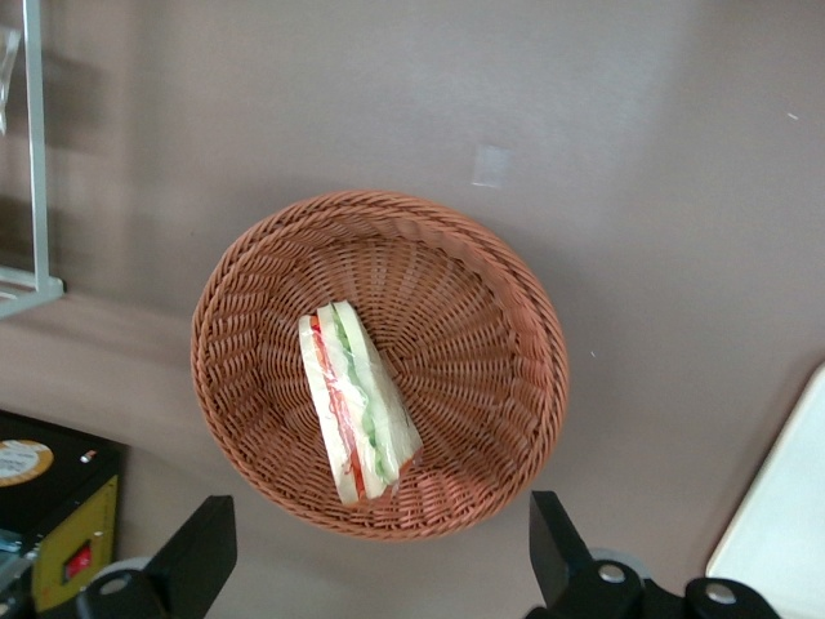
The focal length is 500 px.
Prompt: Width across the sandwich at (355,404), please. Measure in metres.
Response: Probably around 0.063 m.

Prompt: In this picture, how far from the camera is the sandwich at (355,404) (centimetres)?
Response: It's roughly 35.5 cm from the lens.

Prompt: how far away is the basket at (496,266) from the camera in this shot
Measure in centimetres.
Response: It's about 34.8 cm away.

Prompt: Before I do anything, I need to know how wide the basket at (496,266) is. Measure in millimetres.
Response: Something like 289 mm.

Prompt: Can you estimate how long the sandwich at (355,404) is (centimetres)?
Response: Looks like 14.7 cm.

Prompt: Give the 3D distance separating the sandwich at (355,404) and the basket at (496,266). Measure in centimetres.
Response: 13.9 cm or so.

